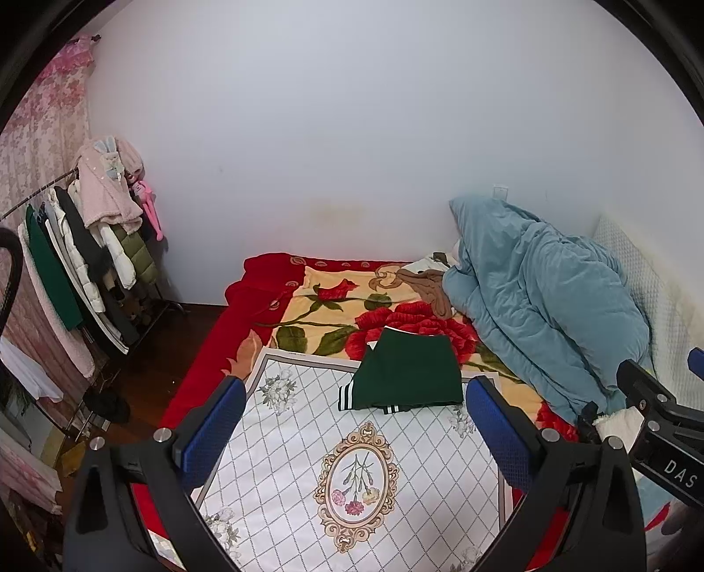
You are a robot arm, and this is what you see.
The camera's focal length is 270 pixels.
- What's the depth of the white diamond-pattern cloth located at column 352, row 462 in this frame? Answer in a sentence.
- It's roughly 62.1 cm from the lens.
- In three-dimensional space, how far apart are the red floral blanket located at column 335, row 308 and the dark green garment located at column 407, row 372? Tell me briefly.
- ~43.8 cm
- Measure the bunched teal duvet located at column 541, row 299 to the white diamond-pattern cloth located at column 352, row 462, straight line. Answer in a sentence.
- The distance is about 78.6 cm.
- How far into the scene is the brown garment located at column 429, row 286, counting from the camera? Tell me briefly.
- Somewhere near 117.2 cm.
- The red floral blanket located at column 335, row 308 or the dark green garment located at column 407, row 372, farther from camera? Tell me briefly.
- The red floral blanket, by depth.
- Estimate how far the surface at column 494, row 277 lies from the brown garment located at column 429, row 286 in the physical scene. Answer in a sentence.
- It comes to 31.5 cm.
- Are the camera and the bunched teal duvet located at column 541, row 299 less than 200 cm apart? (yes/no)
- Yes
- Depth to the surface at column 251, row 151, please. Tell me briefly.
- Depth: 112.5 cm.
